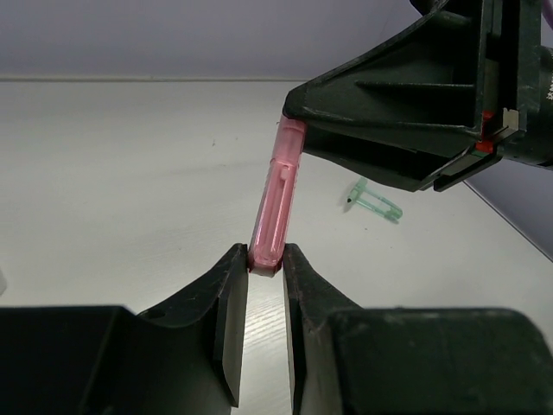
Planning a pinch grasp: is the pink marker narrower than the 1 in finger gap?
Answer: Yes.
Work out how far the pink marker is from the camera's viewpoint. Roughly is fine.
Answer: Approx. 5 in.
